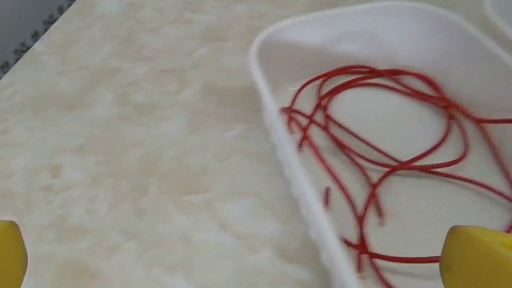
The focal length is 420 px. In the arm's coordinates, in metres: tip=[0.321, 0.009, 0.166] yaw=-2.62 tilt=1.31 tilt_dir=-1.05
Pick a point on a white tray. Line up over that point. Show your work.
White tray: at (392, 34)
Where the gripper would land: below the picture
Offset right in the picture ≈ 0.126 m
Offset up in the picture ≈ 0.237 m
Picture right, in the arm's axes = (cos(yaw), sin(yaw)) = (cos(-2.62), sin(-2.62)) = (-0.867, -0.498)
Picture up, in the arm's axes = (-sin(yaw), cos(yaw)) = (0.498, -0.867)
Move = offset right * picture right + offset up * picture up = 0.126 * (-0.867, -0.498) + 0.237 * (0.498, -0.867) = (0.009, -0.268) m
Goal = tip + move = (0.321, 0.009) + (0.009, -0.268) = (0.330, -0.259) m
Distance to move = sqrt(0.009^2 + (-0.268)^2) = 0.268 m
Lined up before moving (within 0.02 m)? 0.268 >= 0.02, so no
